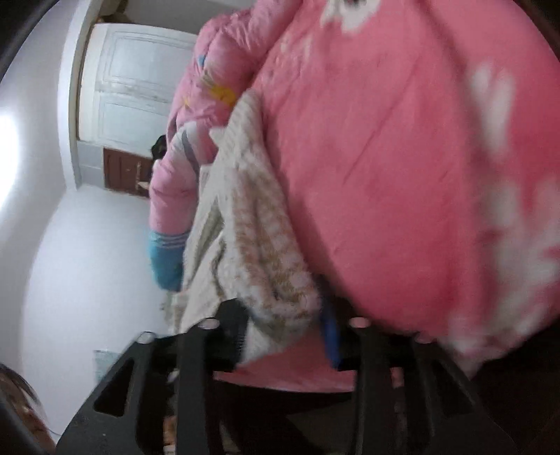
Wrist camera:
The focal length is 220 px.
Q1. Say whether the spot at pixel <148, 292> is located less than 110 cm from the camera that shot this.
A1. no

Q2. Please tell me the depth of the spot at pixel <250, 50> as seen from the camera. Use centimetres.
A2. Maybe 57.5 cm.

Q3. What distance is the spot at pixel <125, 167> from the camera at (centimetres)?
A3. 214.8 cm from the camera.

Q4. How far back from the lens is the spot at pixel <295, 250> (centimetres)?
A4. Around 11.9 cm.

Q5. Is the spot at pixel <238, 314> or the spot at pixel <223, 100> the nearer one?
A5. The nearer one is the spot at pixel <238, 314>.

